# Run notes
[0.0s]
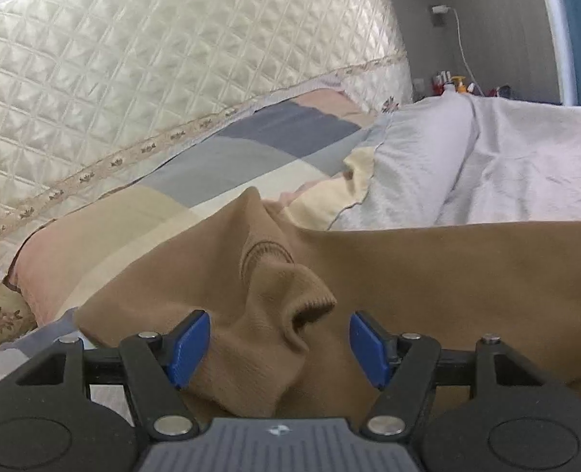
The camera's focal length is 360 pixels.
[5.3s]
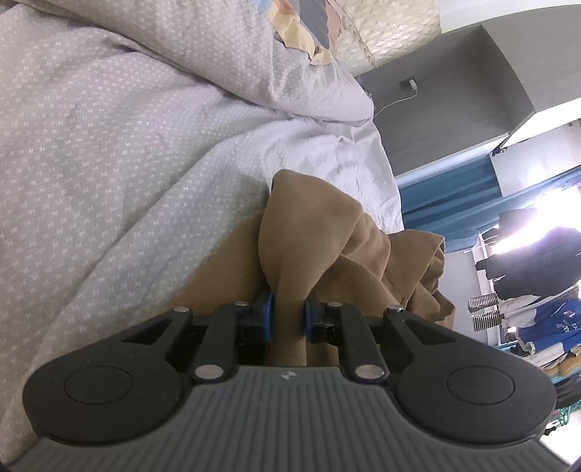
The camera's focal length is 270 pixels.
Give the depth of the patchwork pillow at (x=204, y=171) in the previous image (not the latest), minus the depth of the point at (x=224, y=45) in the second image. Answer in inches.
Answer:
12.7 in
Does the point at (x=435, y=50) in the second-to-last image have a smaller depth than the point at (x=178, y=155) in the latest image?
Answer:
no
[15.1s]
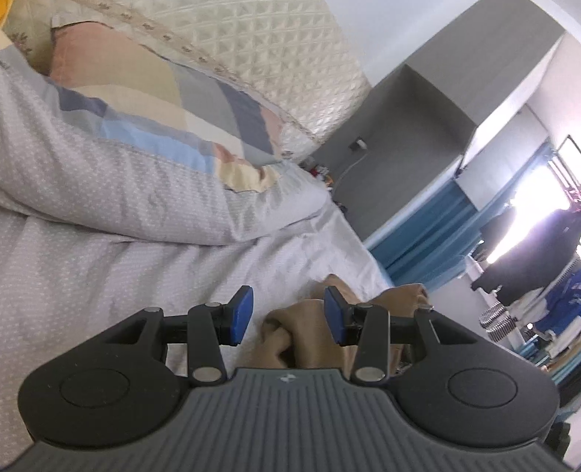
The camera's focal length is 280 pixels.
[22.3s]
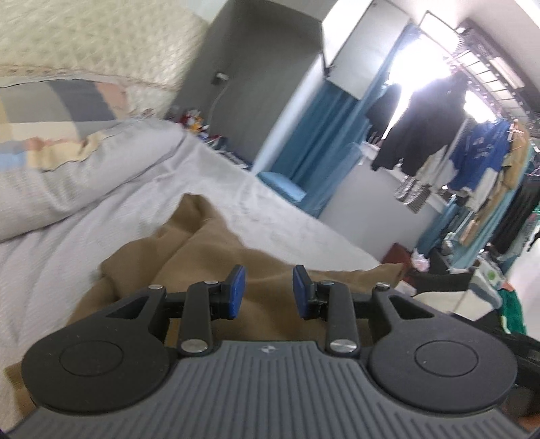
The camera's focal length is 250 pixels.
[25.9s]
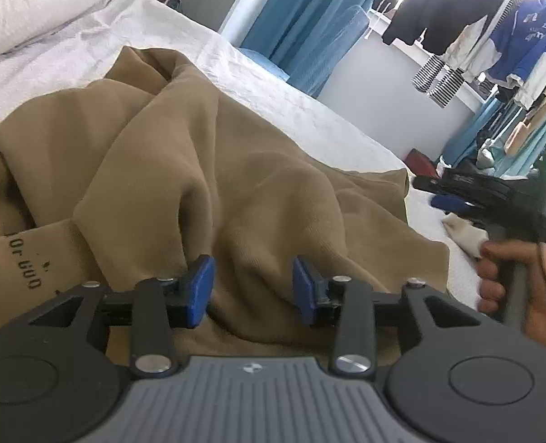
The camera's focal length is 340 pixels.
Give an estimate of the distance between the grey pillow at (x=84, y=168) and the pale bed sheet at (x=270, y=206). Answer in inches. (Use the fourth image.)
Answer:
~23.0 in
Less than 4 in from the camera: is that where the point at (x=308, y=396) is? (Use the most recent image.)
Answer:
yes
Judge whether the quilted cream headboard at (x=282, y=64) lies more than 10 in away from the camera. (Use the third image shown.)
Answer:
yes
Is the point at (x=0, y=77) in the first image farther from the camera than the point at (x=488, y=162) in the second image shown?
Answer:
no
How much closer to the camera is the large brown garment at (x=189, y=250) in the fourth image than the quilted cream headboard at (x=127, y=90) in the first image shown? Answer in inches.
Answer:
10.7 in
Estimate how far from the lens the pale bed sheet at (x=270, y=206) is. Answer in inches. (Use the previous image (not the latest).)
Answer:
~32.7 in
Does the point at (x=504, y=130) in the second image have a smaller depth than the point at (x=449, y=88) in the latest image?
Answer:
yes
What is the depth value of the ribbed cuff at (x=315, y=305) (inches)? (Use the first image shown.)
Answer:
~7.0 in
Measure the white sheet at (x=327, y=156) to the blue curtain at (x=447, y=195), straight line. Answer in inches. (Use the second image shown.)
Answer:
~78.9 in
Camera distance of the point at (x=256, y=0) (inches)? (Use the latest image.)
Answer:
~59.9 in
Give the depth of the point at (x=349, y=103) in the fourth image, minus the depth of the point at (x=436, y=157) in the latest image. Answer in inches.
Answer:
-14.2 in
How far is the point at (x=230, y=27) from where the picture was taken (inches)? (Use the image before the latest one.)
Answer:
~43.6 in
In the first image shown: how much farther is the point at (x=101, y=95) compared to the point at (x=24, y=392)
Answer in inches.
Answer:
~18.8 in
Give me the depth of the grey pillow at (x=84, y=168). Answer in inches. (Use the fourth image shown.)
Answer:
~13.3 in
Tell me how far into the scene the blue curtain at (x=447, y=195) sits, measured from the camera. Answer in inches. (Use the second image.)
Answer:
~79.7 in
